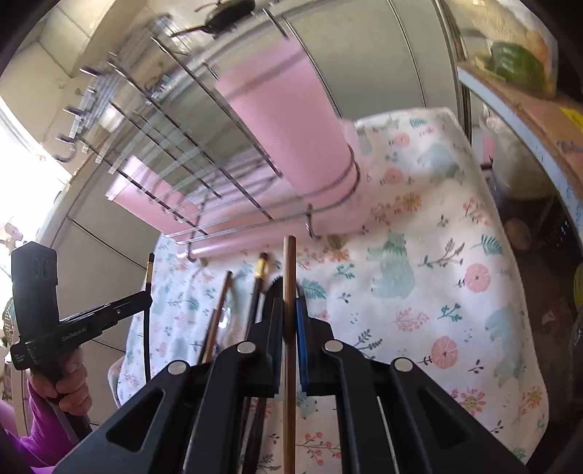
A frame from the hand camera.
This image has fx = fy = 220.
Operator: When you look at this picture and think about how far things are from the camera, which would you say is nearer, the spot at pixel 119,306 or the spot at pixel 119,333? Return JSON.
Robot: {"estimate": "spot at pixel 119,306"}
Operator: For the log: distance between the spot at pixel 119,306 and the spot at pixel 447,201 in cm? Return JSON.
Robot: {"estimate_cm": 31.5}
Operator: What's the camera depth reading for the spot at pixel 447,201 in cm? Return JSON.
Robot: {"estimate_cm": 15.9}
Operator: I'm trying to tell which is farther from the camera, the spot at pixel 363,381 or the spot at pixel 413,186. Return JSON.
Robot: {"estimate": "spot at pixel 413,186"}
Operator: how far between the spot at pixel 135,364 and the spot at pixel 413,186
(in cm) Return JSON.
Robot: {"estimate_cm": 45.7}
Operator: What distance is the spot at pixel 179,237 from the camera at in cm? Return JSON.
Robot: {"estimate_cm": 28.1}
